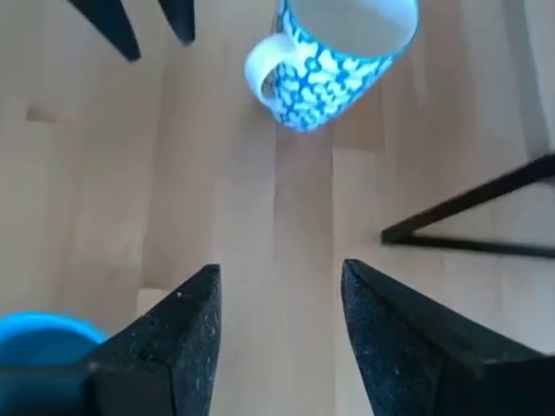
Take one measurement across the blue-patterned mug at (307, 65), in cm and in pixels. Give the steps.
Physical span ≈ 8.2 cm
Opposite edges: (245, 65), (389, 65)
Span in the image = 389 − 245 = 144 px
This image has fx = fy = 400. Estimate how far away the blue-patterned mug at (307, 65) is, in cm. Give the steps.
Distance from the camera = focal length × physical span / span in the image = 400 × 8.2 / 144 = 22.8 cm
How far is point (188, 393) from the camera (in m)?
0.070
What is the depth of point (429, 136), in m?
0.341
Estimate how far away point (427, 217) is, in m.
0.256
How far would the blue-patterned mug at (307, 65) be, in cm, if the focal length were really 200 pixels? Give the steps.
Distance from the camera = focal length × physical span / span in the image = 200 × 8.2 / 144 = 11.4 cm
